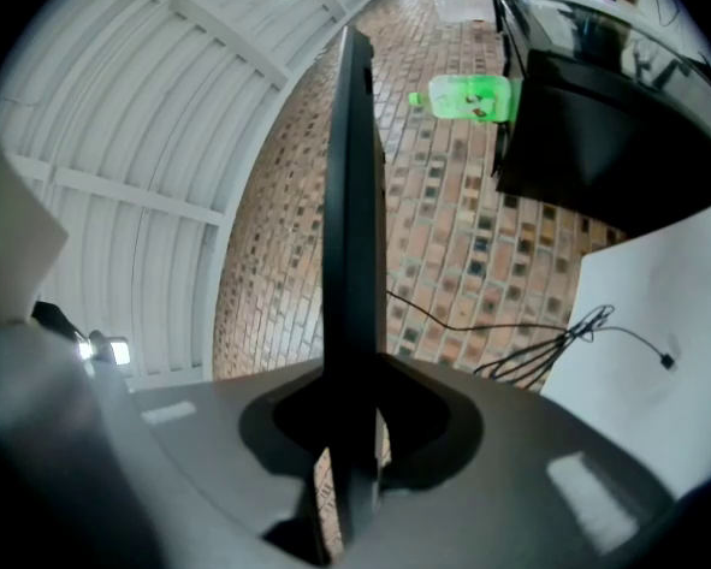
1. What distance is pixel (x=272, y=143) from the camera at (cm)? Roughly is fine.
around 95 cm
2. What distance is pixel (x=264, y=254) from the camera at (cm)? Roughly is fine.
around 87 cm
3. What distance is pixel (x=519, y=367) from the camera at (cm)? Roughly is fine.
around 37 cm
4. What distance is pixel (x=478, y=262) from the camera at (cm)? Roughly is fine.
around 43 cm
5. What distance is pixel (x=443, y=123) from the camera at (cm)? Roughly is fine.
around 46 cm
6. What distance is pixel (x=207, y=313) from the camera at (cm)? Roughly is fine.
around 125 cm
